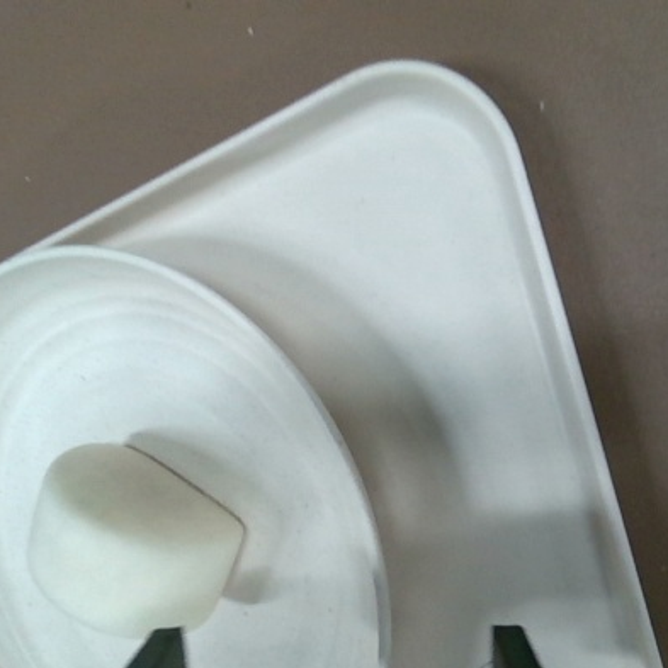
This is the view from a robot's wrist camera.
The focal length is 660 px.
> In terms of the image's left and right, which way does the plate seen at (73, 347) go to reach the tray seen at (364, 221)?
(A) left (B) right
(B)
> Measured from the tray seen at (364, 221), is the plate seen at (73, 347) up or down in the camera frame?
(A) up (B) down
(B)
